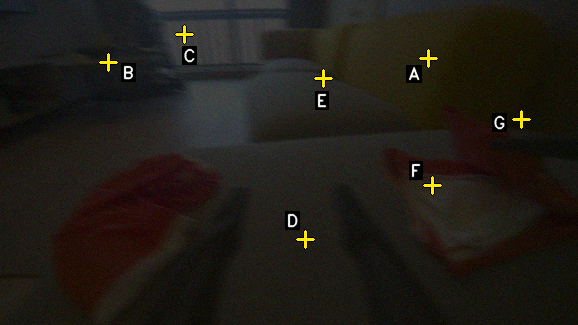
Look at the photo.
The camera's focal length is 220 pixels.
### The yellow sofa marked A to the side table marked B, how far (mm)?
2166

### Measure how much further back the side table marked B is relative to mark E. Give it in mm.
353

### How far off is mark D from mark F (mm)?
180

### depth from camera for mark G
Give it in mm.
700

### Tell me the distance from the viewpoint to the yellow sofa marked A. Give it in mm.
730

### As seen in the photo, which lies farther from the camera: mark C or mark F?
mark C

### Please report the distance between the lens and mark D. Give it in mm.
249

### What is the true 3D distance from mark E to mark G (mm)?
928

